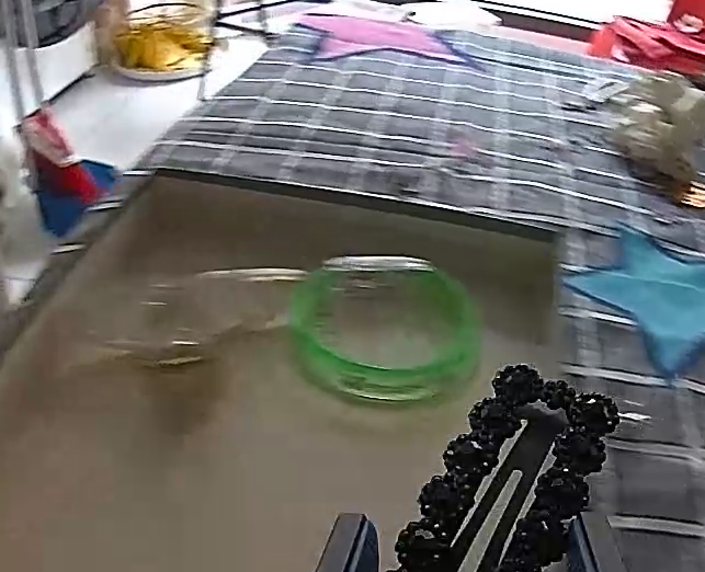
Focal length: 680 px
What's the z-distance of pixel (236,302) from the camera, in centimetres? approx. 28 cm
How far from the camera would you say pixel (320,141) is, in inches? approx. 17 in
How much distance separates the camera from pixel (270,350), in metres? approx. 0.28 m
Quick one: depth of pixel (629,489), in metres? approx. 0.23 m
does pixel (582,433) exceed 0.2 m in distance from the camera nope
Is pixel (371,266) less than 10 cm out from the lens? nope
